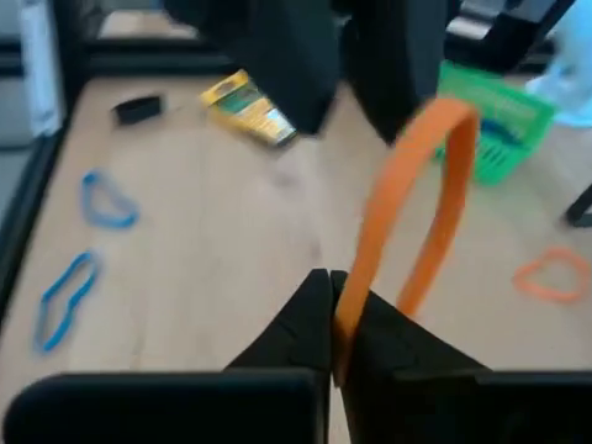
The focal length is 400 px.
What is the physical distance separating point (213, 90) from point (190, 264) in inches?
9.20

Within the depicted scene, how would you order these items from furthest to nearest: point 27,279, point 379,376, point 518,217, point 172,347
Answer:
point 518,217 → point 27,279 → point 172,347 → point 379,376

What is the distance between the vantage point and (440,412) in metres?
0.045

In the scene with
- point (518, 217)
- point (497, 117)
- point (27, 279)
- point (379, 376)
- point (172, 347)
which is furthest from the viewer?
point (497, 117)

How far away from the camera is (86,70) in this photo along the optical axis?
479mm

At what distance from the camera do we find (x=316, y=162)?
1.368 ft

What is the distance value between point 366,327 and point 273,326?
17 millimetres

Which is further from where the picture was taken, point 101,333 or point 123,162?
point 123,162

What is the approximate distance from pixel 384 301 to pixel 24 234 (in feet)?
1.140

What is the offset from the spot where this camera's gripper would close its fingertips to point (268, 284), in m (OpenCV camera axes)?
(-0.032, 0.031, 0.209)

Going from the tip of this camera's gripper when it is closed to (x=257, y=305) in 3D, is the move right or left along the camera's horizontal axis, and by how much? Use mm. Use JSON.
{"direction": "left", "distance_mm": 40}

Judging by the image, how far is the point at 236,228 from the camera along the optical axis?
13.82 inches

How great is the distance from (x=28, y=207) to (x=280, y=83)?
349 mm

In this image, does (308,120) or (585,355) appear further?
(585,355)

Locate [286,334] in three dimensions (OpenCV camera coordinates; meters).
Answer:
(-0.002, 0.019, 0.069)

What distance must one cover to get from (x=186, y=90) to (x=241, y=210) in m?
0.207

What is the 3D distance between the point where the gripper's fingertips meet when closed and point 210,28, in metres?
0.080

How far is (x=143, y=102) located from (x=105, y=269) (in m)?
0.207

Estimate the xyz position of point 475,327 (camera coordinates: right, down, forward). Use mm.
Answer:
(138, 81, 307)

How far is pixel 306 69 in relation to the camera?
7.5cm

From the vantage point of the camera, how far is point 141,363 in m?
0.270

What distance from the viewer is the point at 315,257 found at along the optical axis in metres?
0.339

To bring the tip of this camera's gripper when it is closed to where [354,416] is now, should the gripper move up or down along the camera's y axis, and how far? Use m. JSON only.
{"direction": "down", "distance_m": 0.021}

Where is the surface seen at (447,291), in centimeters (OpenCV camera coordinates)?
(12.3, 5.7, 32.6)

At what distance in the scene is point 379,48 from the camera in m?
0.093

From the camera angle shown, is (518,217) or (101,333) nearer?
(101,333)

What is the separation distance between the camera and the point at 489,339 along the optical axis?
0.301 meters
